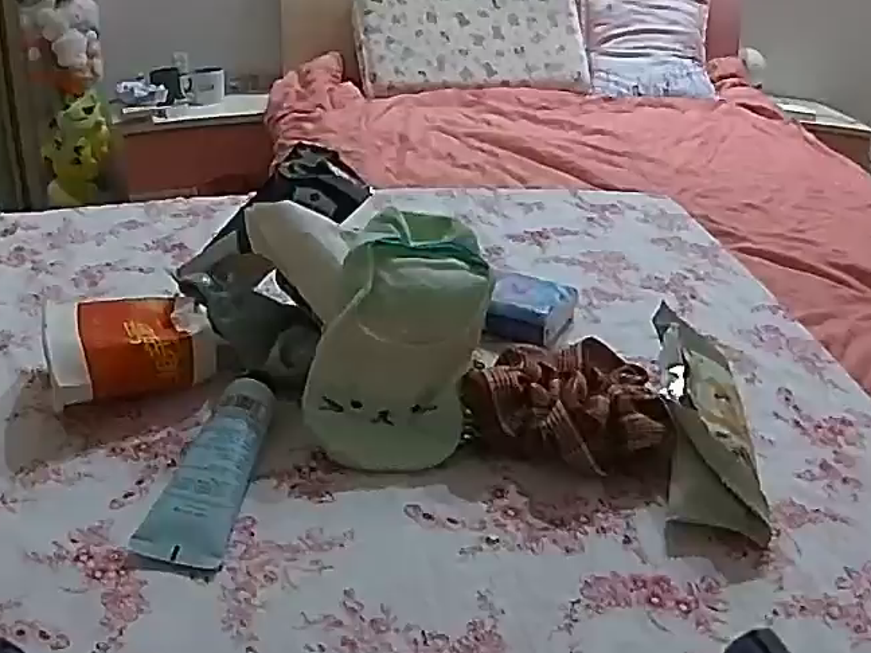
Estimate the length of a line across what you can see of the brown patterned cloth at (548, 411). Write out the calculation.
Actual size ≈ 8.8 cm
Edge pixels: (469, 419), (662, 401)
Size in the image = √((662 − 469)² + (419 − 401)²) = 194 px
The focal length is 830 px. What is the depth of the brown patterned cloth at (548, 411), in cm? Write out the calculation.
Depth = focal length × actual size / size in the image = 830 × 8.8 / 194 = 37.6 cm
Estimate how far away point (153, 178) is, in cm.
221.5
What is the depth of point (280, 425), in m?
0.391
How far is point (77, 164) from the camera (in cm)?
229.9
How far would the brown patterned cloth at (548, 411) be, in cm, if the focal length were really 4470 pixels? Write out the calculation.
Depth = focal length × actual size / size in the image = 4470 × 8.8 / 194 = 202.8 cm
